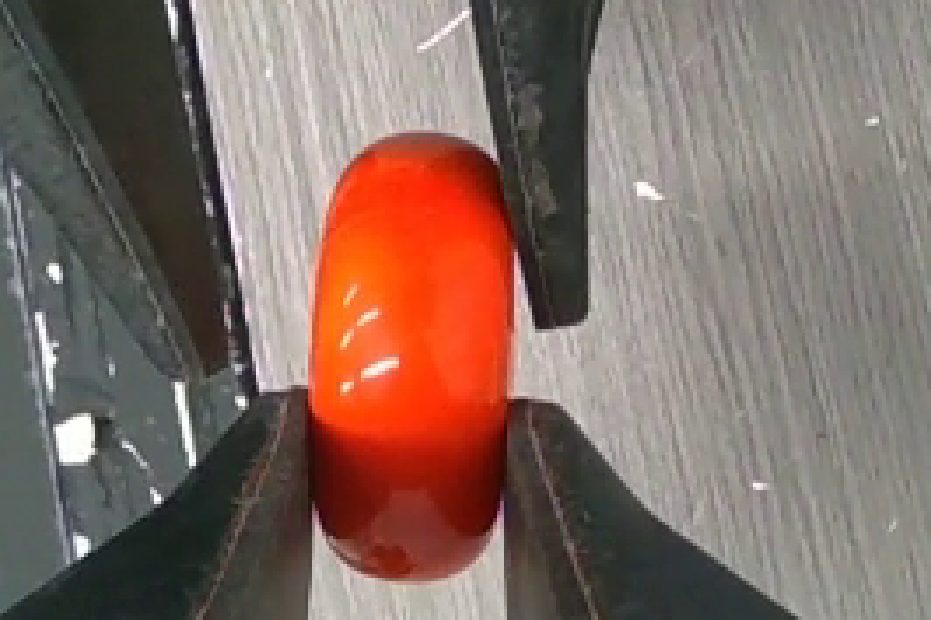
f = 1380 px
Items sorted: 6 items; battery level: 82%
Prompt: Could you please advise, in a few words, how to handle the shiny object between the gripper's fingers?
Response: Grip gently, as it may slip.

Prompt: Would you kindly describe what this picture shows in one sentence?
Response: A glossy, rounded orange-red object is held between two dark gripper fingers above a grey, streaked surface, with other dark items nearby.

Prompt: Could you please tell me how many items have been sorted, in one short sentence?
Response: 6 items have been sorted.

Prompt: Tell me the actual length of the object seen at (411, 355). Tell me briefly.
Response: That's around 0.047 m.

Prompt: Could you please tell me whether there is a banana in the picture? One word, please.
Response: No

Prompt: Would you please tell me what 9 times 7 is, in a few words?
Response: It is 63.

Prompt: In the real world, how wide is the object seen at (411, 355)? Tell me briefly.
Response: Roughly 0.019 m.

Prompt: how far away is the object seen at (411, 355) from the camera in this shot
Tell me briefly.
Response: Around 0.130 m.

